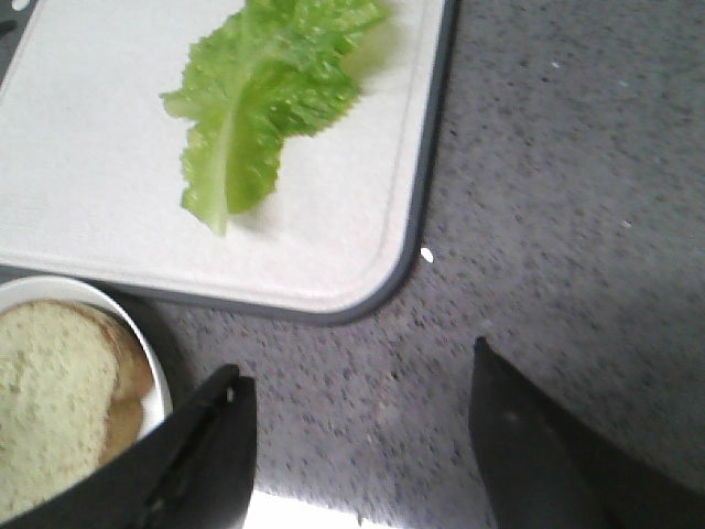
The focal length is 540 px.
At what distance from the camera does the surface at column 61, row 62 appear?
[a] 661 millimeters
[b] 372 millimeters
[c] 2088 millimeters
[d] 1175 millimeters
b
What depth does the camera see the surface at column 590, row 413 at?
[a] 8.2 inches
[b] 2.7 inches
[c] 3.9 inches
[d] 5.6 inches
a
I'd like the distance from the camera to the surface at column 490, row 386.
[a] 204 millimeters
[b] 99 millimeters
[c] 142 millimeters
b
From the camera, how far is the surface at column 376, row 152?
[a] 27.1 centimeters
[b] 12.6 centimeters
a
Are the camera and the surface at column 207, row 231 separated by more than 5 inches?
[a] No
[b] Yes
b
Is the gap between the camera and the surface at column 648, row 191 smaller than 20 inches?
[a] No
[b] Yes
b
